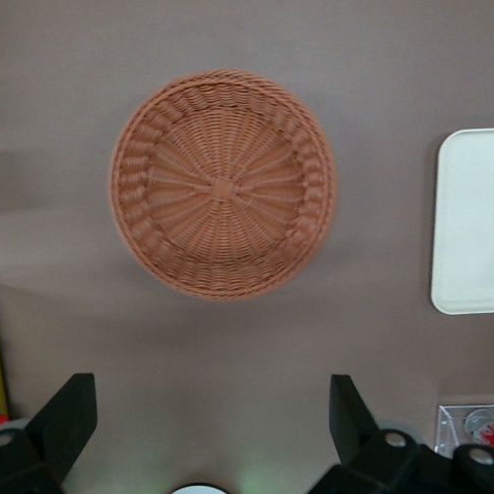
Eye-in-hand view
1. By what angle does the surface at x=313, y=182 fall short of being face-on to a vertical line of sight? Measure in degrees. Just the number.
58
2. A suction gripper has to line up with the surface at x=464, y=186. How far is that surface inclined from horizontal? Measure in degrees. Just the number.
1
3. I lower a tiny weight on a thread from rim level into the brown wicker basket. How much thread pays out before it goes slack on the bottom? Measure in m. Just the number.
0.048
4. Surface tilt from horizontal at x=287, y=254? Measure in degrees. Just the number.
52
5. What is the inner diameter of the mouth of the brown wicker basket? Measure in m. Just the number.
0.273
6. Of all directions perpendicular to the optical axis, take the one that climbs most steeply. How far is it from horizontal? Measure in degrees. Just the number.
12
